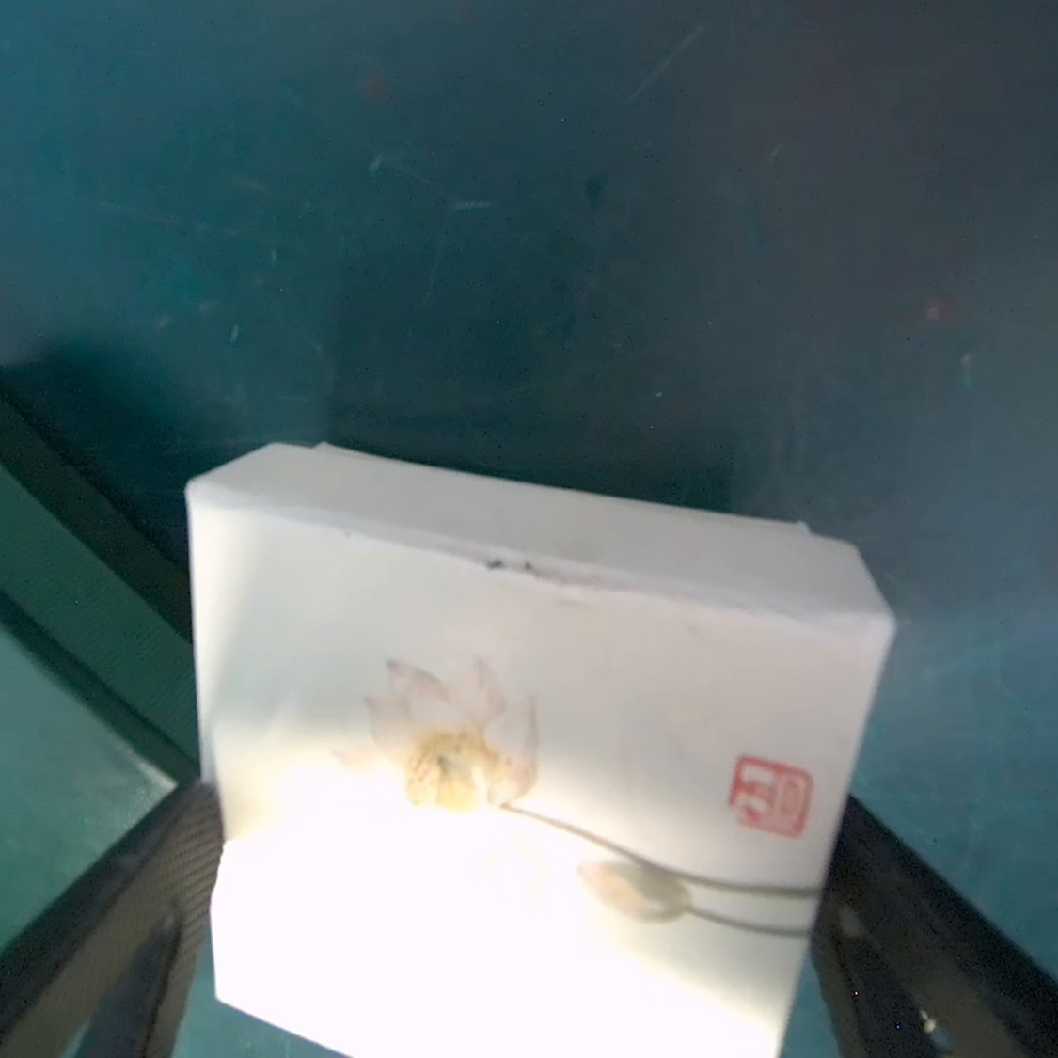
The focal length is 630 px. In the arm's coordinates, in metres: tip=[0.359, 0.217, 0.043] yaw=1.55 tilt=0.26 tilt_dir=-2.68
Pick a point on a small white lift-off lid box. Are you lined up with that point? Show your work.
Small white lift-off lid box: pixel (523, 712)
Going straight down, the gripper lands at: (490, 835)
Offset right in the picture: about 0.004 m
Offset up in the picture: about 0.025 m
Picture right, in the arm's axes = (cos(yaw), sin(yaw)) = (cos(1.55), sin(1.55)) = (0.021, 1.000)
Picture up, in the arm's axes = (-sin(yaw), cos(yaw)) = (-1.000, 0.021)
Move = offset right * picture right + offset up * picture up = 0.004 * (0.021, 1.000) + 0.025 * (-1.000, 0.021) = (-0.025, 0.005) m
Goal = tip + move = (0.359, 0.217) + (-0.025, 0.005) = (0.334, 0.222) m
Length of the move = sqrt((-0.025)^2 + 0.005^2) = 0.025 m
Lined up (within 0.02 m)? 0.025 >= 0.02, so no
